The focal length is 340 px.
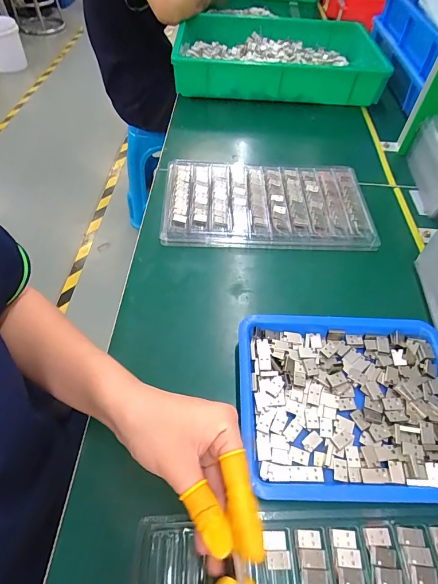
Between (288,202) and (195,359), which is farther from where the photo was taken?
(288,202)

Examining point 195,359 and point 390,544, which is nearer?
point 390,544

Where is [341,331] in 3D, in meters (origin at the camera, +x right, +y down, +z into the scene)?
(0.134, 0.043, 0.376)

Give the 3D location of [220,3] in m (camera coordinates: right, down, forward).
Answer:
(0.004, -0.857, 1.021)

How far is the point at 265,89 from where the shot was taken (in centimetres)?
70.6

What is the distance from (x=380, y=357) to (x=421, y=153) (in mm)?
381

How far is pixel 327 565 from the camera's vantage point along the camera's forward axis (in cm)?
26.4

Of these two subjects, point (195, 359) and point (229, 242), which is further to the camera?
point (229, 242)

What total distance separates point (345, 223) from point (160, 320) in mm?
289

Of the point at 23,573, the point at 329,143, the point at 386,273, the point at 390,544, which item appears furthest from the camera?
the point at 329,143

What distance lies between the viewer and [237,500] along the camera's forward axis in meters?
0.219

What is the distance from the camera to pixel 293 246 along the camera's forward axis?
471mm

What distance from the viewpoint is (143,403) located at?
243mm

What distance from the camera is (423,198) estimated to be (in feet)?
1.764

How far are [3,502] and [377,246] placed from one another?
18.68 inches

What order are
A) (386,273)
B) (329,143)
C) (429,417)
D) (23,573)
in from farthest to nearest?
(329,143), (386,273), (429,417), (23,573)

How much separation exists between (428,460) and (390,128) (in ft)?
2.269

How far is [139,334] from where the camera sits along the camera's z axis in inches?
15.62

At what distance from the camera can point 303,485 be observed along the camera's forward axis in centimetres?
28.5

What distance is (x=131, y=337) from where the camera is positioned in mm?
395

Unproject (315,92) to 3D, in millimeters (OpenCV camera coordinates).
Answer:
(198, -410, 706)

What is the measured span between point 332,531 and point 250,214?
1.206 feet

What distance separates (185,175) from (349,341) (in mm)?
348
